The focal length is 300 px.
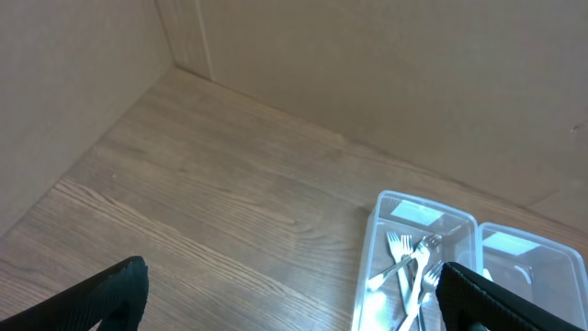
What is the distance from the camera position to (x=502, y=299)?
0.07 m

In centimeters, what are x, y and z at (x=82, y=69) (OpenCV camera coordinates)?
(-40.1, -18.2, 55.3)

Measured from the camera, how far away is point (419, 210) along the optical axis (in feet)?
1.89

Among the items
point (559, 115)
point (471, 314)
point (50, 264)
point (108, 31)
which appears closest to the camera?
point (471, 314)

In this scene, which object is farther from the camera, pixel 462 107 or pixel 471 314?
pixel 462 107

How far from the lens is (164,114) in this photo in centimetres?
72.0

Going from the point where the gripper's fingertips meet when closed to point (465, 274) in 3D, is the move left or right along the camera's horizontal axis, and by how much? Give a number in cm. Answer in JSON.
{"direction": "right", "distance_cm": 4.8}

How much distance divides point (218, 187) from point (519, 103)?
0.57 metres

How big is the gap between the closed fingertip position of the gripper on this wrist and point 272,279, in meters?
0.49

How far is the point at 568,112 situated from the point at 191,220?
0.68 meters

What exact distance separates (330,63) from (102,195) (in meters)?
0.53

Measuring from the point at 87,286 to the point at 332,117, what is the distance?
665mm

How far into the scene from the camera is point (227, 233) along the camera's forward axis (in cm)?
58.8

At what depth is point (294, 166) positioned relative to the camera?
0.68 metres

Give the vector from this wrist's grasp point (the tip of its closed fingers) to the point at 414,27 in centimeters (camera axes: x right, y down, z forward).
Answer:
(18.5, -24.9, 36.3)

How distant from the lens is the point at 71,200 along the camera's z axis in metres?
0.59

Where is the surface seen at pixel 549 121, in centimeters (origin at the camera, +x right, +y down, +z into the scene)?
(42.2, -7.5, 49.0)

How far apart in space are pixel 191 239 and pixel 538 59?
0.64 meters

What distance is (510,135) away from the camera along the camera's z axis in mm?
543

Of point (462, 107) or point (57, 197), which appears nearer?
point (462, 107)

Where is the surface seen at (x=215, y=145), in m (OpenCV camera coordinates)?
(-0.186, -0.048, 0.689)

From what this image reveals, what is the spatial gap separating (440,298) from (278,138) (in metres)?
0.64

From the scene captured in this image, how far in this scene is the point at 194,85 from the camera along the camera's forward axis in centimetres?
77.5

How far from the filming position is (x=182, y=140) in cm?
68.7

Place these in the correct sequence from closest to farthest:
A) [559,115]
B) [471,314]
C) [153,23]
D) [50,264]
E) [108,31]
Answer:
[471,314] → [559,115] → [50,264] → [108,31] → [153,23]

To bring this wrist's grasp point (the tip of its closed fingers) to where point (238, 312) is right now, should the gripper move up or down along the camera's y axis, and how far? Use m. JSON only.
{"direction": "down", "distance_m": 0.220}
